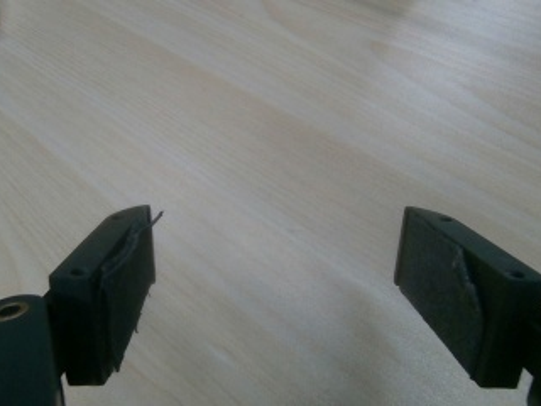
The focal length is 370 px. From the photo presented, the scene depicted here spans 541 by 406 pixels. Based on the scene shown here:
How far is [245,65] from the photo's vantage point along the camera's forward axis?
7.40 inches

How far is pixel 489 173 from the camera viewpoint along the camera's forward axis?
15.6 centimetres

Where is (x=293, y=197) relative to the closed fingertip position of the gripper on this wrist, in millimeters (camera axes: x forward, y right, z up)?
(37, 9, 9)

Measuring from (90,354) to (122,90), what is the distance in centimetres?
15.0

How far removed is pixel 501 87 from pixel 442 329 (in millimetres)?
143

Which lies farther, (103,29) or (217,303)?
(103,29)

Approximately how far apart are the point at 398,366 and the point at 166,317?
0.256ft

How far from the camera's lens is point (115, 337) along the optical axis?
6.9cm

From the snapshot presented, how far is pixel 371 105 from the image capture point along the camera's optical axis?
0.570 ft

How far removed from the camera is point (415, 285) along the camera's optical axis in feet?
0.310

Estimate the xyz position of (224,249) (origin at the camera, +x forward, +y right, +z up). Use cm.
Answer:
(13.9, -1.8, -1.8)

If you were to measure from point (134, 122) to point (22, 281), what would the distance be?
0.083m

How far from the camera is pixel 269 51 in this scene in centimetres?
19.2

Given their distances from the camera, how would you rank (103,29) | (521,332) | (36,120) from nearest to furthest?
1. (521,332)
2. (36,120)
3. (103,29)

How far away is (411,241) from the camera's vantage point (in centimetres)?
9.5

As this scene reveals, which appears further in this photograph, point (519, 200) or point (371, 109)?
point (371, 109)

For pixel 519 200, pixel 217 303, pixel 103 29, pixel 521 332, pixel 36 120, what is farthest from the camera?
pixel 103 29

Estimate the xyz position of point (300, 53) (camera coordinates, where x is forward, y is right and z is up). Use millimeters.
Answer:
(192, 15, 78)

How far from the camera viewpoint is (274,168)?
157mm

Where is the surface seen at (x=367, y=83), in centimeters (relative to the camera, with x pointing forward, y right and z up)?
(18.1, 4.6, 5.7)

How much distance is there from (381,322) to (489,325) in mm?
58

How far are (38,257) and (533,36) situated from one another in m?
0.255

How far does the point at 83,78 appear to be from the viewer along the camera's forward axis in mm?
184

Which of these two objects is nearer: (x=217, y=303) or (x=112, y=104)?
(x=217, y=303)

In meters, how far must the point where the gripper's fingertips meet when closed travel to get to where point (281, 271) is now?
0.029

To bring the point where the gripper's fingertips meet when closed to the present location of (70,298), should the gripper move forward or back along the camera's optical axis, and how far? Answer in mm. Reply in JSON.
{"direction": "back", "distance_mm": 52}

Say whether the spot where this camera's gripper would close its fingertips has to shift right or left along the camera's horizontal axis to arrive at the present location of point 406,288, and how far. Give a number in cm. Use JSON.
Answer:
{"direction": "right", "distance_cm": 3.5}
